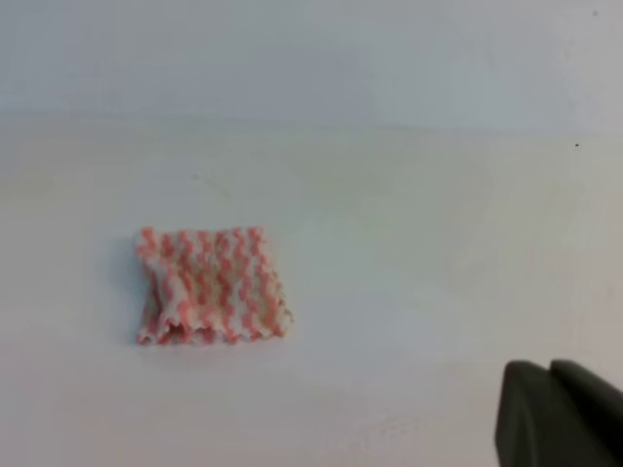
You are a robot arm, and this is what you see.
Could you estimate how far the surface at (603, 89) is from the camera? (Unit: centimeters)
58.1 centimeters, roughly.
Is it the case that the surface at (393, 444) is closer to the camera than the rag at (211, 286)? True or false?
true
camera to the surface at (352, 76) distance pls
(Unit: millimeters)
I'd say 580 millimeters.
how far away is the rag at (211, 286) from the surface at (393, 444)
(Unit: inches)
They're about 6.2 inches apart.
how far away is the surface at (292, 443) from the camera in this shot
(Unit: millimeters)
The depth is 318 millimeters.
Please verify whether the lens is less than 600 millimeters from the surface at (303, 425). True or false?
true
